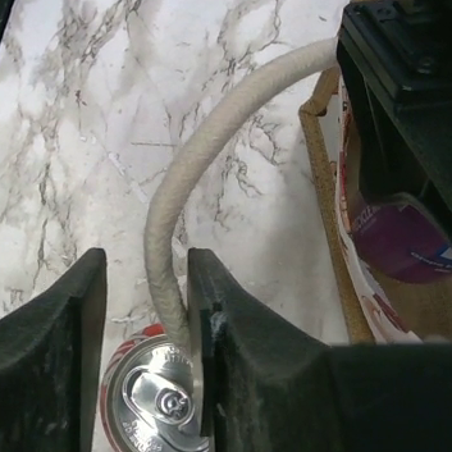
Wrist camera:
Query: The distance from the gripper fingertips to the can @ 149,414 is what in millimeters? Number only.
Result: 83
